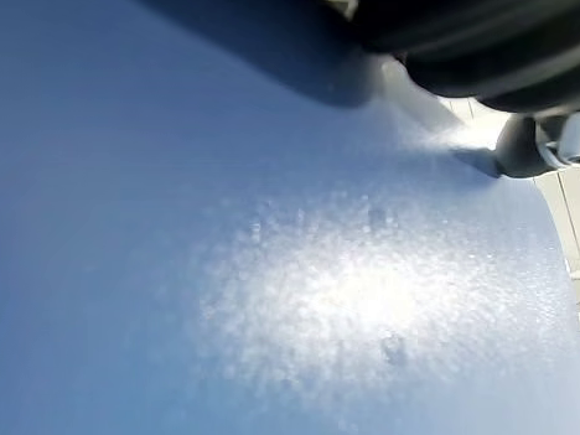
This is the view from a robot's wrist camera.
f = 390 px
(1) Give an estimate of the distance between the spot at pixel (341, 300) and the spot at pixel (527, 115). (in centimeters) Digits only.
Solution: 5.9
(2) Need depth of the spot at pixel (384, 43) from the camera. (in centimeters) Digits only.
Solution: 7.2
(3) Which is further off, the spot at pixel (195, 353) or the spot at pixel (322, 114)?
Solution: spot at pixel (322, 114)
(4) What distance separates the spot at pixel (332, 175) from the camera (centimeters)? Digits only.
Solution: 6.6
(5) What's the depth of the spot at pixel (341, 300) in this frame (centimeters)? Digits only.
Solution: 5.8
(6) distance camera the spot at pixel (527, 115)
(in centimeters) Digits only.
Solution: 8.3
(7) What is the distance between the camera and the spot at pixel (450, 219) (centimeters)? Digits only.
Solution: 9.9
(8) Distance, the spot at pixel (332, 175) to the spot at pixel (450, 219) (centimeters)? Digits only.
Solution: 4.7
